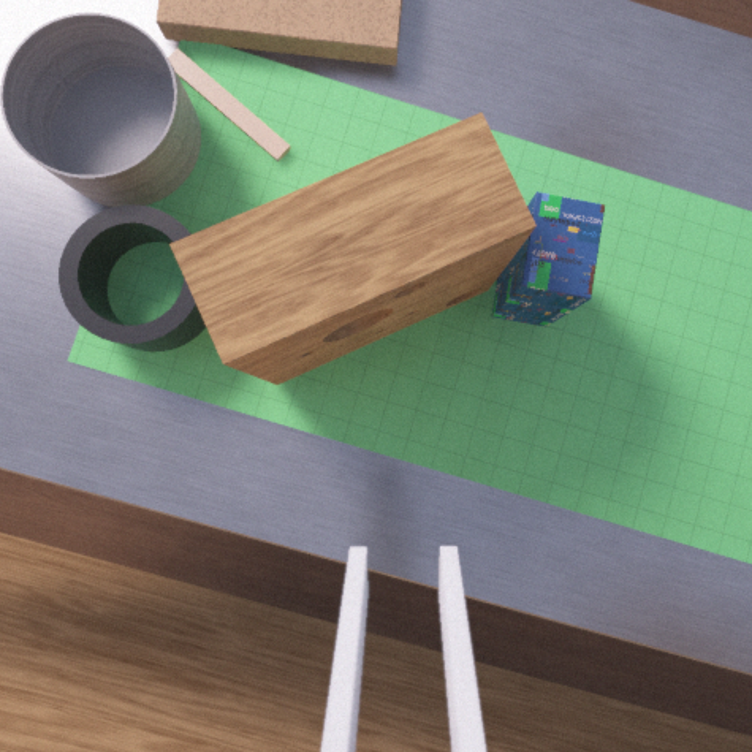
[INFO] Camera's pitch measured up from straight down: 5°
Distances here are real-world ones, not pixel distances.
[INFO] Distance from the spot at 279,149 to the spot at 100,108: 148 mm
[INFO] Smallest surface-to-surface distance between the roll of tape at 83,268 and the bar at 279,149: 92 mm
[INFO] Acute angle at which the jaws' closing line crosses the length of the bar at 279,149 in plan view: 41°
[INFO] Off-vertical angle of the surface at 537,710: 0°
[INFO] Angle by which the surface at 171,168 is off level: 88°
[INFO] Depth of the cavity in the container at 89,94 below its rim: 60 mm
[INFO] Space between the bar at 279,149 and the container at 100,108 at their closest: 6 mm
